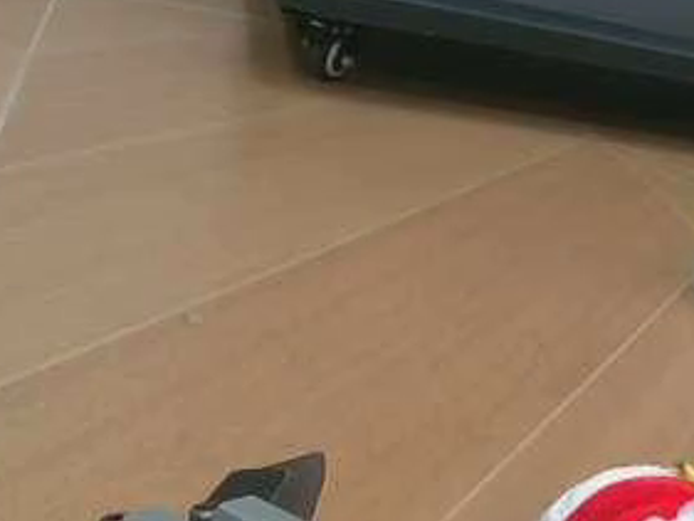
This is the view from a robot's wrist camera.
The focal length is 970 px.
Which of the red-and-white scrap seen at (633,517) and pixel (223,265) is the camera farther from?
pixel (223,265)
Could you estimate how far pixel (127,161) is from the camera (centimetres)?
approx. 51.6 centimetres
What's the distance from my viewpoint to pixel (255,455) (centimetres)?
approx. 31.8 centimetres
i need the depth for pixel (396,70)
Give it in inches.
approx. 30.9 inches
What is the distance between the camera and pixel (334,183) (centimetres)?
approx. 54.1 centimetres
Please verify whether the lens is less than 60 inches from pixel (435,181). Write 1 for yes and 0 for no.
1
